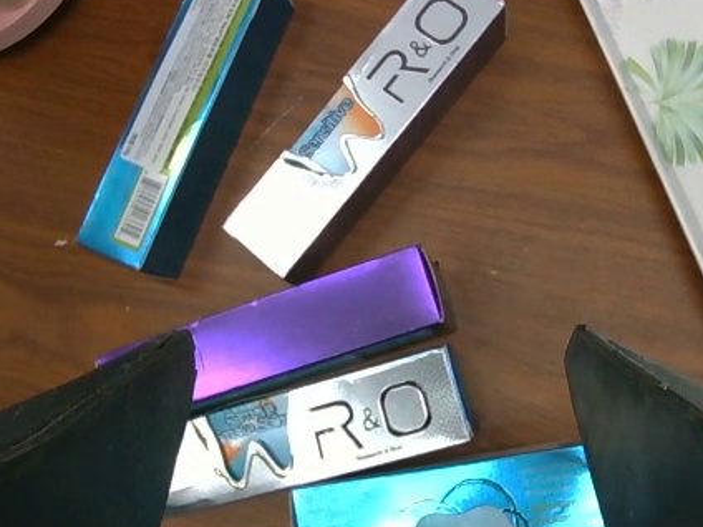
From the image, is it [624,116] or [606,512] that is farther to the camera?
[624,116]

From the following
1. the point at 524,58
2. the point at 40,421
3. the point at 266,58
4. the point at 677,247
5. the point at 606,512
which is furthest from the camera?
the point at 266,58

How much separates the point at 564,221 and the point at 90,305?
29.2 centimetres

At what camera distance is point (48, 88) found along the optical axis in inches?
17.73

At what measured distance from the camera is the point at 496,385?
0.345 metres

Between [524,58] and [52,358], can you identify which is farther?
[52,358]

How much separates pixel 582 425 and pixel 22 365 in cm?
38.7

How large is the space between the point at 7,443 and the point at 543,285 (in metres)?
0.300

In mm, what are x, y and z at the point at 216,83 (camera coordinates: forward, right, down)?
(371, -76, -101)

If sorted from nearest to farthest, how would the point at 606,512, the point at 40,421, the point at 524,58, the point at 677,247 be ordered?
the point at 40,421 → the point at 606,512 → the point at 677,247 → the point at 524,58

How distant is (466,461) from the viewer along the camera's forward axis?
30.2 cm

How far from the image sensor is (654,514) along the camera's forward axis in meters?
0.099

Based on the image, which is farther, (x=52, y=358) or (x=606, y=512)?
(x=52, y=358)

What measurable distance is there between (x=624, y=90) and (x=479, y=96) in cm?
7.9

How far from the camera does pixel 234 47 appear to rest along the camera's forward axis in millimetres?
371

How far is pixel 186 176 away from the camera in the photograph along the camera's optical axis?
14.74 inches

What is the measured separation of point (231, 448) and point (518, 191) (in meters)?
0.205

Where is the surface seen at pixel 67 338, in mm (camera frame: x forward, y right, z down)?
(418, -178, 47)

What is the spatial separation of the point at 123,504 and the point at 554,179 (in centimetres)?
29.6

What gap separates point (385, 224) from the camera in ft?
1.228

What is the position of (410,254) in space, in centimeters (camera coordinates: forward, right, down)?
(31.8, 2.9, -0.4)

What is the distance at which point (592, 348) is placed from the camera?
13.0cm

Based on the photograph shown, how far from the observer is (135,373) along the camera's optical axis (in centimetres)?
11.9
